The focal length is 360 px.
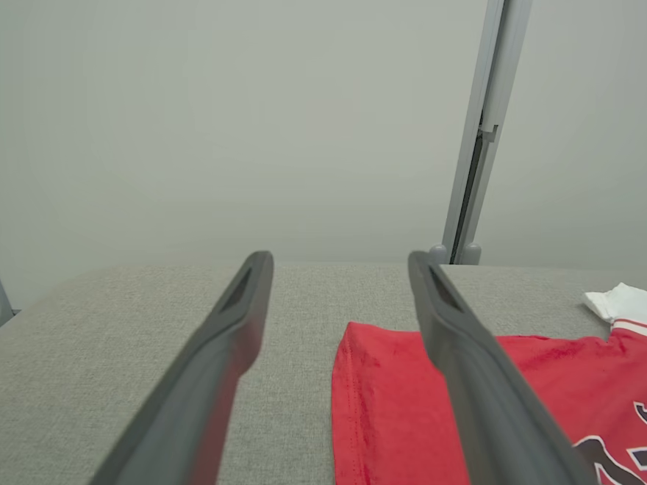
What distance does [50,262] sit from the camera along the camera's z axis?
0.811 meters

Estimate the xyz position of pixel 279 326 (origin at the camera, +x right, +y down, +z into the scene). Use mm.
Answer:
(-41, 78, 341)

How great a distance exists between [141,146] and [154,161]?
3.4cm

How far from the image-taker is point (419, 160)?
0.712 metres

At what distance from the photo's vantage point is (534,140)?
0.698 meters

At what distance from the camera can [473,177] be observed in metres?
0.762

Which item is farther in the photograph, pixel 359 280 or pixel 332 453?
pixel 359 280

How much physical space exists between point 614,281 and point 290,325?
0.416 metres

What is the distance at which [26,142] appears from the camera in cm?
69.2

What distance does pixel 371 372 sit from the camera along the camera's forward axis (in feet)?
0.898

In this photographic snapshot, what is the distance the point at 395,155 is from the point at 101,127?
1.815 ft

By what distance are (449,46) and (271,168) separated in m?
0.398

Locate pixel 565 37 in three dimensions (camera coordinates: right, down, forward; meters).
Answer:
(0.441, -0.377, 0.608)

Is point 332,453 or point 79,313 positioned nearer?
point 332,453

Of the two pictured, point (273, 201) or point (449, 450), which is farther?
point (273, 201)

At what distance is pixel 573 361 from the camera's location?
291 mm

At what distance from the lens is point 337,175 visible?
725 mm

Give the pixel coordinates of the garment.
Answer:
[544,394]
